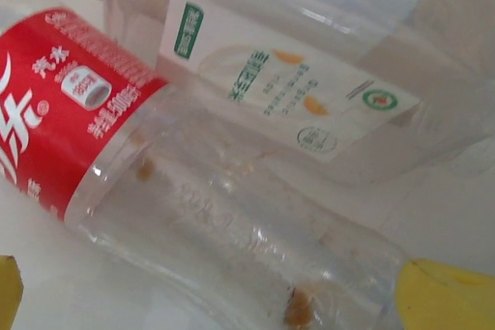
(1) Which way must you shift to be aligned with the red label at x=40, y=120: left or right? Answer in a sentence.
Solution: The red label at x=40, y=120 is positioned to the gripper's left.
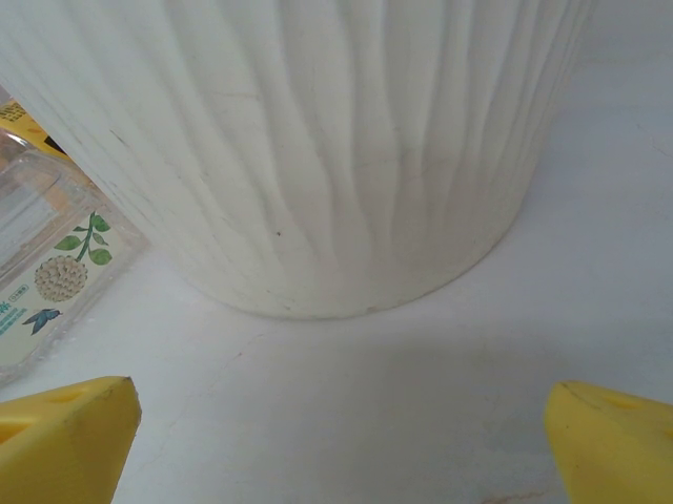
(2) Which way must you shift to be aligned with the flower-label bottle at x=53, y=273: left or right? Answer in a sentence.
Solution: The flower-label bottle at x=53, y=273 is positioned to the gripper's left.
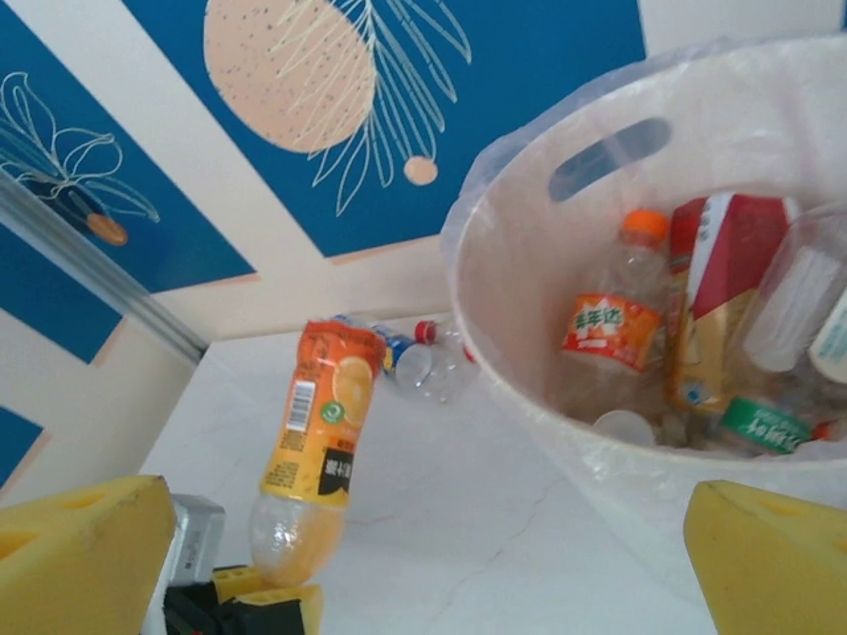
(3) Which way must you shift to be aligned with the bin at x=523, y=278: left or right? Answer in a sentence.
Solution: The bin at x=523, y=278 is positioned to the gripper's right.
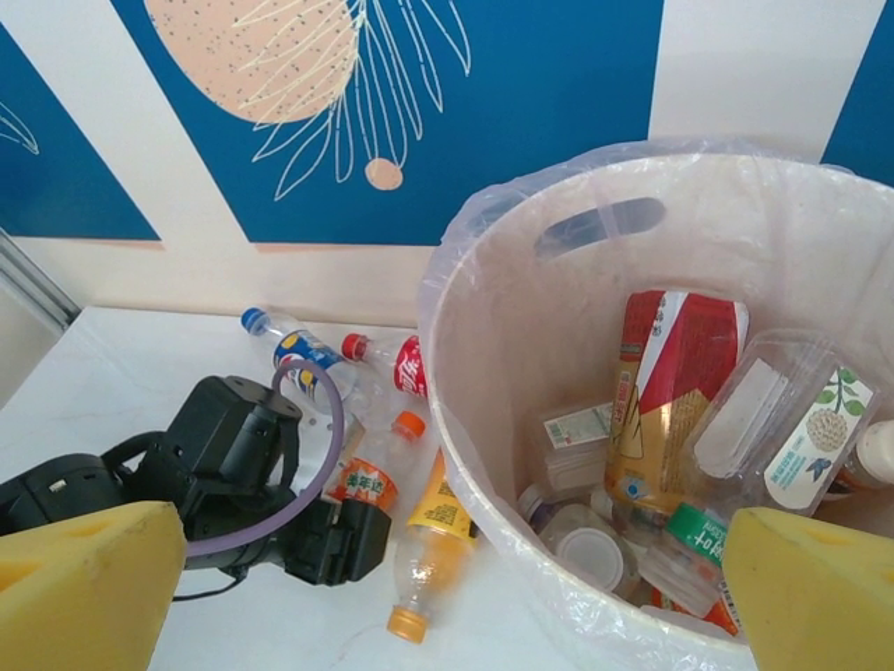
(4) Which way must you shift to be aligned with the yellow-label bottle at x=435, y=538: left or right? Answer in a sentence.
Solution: The yellow-label bottle at x=435, y=538 is positioned to the gripper's left.
